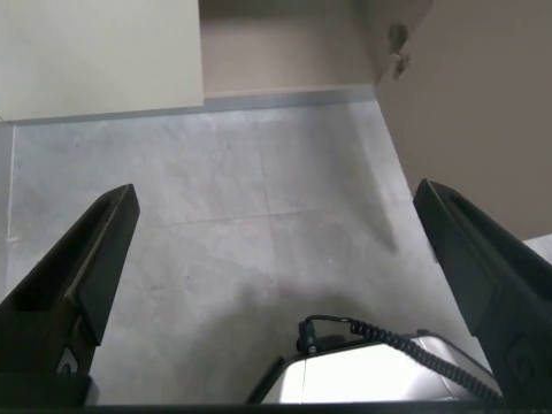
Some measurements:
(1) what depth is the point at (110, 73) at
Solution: approx. 61.3 cm
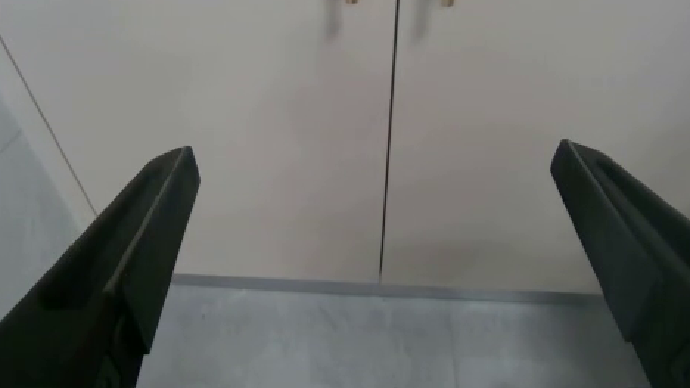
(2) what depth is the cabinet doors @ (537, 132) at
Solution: approx. 50.5 cm
